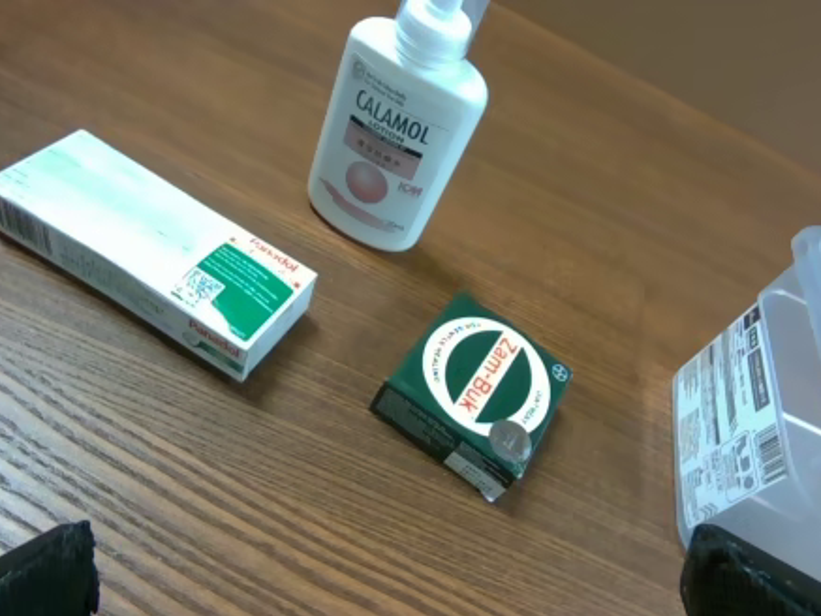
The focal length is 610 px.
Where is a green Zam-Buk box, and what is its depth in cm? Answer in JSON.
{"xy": [470, 397], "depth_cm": 24.0}
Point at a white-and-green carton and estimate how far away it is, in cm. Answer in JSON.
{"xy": [218, 290], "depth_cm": 22.6}
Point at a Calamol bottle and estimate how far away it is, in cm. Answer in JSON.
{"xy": [412, 92], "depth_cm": 23.9}
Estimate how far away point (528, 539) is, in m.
0.240
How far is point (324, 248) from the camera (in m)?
0.297
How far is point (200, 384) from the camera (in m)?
0.233
